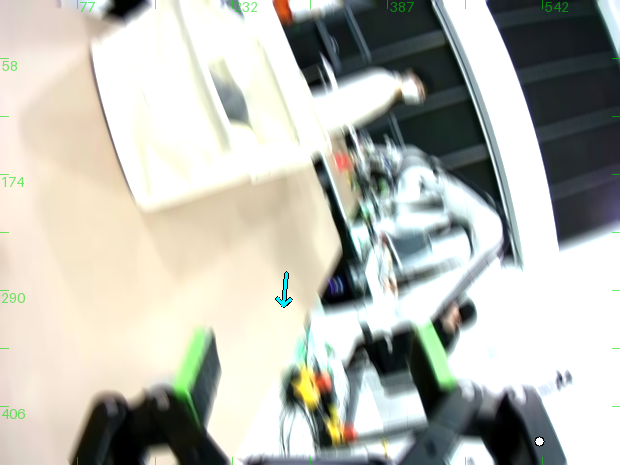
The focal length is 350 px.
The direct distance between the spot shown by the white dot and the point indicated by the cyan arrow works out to 1.9 feet.
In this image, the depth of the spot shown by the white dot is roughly 0.2 feet.
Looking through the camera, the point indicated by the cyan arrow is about 2.1 feet away.
